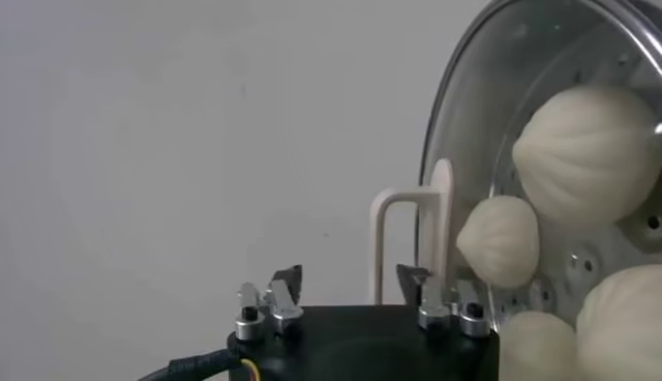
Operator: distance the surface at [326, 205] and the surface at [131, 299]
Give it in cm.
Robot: Around 36.0 centimetres.
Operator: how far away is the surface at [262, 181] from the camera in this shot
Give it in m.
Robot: It's roughly 0.533 metres from the lens.
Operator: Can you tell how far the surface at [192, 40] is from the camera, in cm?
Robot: It's 51.2 centimetres away.
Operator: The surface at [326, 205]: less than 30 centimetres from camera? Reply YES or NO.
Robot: NO.
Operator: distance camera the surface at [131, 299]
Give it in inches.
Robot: It's about 22.0 inches away.
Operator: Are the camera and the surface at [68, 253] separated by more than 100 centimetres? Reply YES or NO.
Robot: NO.
